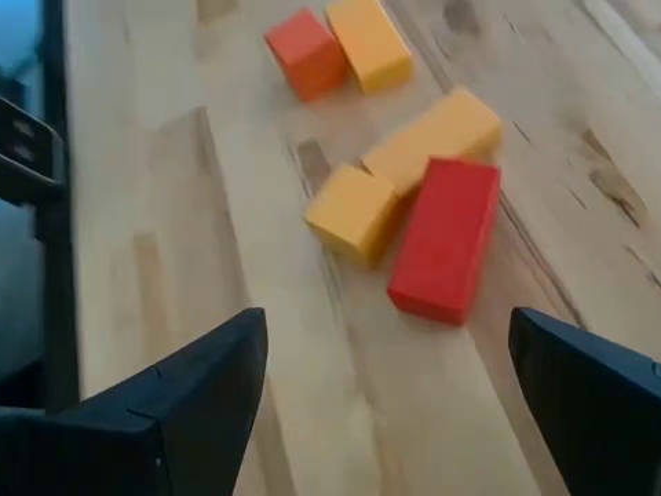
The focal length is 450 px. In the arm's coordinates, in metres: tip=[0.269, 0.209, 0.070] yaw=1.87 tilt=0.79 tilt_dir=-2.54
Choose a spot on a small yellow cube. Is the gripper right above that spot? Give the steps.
Small yellow cube: at (353, 214)
Spot straight below the gripper: (434, 367)
Error right in the image ≈ -0.026 m
Error up in the image ≈ 0.058 m
Image right, in the arm's axes = (cos(yaw), sin(yaw)) = (cos(1.87), sin(1.87)) = (-0.295, 0.956)
Image up, in the arm's axes = (-sin(yaw), cos(yaw)) = (-0.956, -0.295)
Move = error right * image right + error up * image up = -0.026 * (-0.295, 0.956) + 0.058 * (-0.956, -0.295) = (-0.048, -0.042) m
Goal = tip + move = (0.269, 0.209) + (-0.048, -0.042) = (0.221, 0.167) m
Distance to move = sqrt((-0.048)^2 + (-0.042)^2) = 0.064 m
Lined up (within 0.02 m)? 0.064 >= 0.02, so no
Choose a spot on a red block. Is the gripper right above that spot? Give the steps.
Red block: at (445, 237)
Spot straight below the gripper: (434, 367)
Error right in the image ≈ 0.009 m
Error up in the image ≈ 0.044 m
Image right, in the arm's axes = (cos(yaw), sin(yaw)) = (cos(1.87), sin(1.87)) = (-0.295, 0.956)
Image up, in the arm's axes = (-sin(yaw), cos(yaw)) = (-0.956, -0.295)
Move = error right * image right + error up * image up = 0.009 * (-0.295, 0.956) + 0.044 * (-0.956, -0.295) = (-0.045, -0.004) m
Goal = tip + move = (0.269, 0.209) + (-0.045, -0.004) = (0.224, 0.205) m
Distance to move = sqrt((-0.045)^2 + (-0.004)^2) = 0.045 m
Lined up (within 0.02 m)? 0.045 >= 0.02, so no
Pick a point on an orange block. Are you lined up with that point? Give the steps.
Orange block: at (306, 51)
Spot straight below the gripper: (434, 367)
Error right in the image ≈ -0.051 m
Error up in the image ≈ 0.152 m
Image right, in the arm's axes = (cos(yaw), sin(yaw)) = (cos(1.87), sin(1.87)) = (-0.295, 0.956)
Image up, in the arm's axes = (-sin(yaw), cos(yaw)) = (-0.956, -0.295)
Move = error right * image right + error up * image up = -0.051 * (-0.295, 0.956) + 0.152 * (-0.956, -0.295) = (-0.130, -0.094) m
Goal = tip + move = (0.269, 0.209) + (-0.130, -0.094) = (0.139, 0.115) m
Distance to move = sqrt((-0.130)^2 + (-0.094)^2) = 0.160 m
Lined up (within 0.02 m)? 0.160 >= 0.02, so no
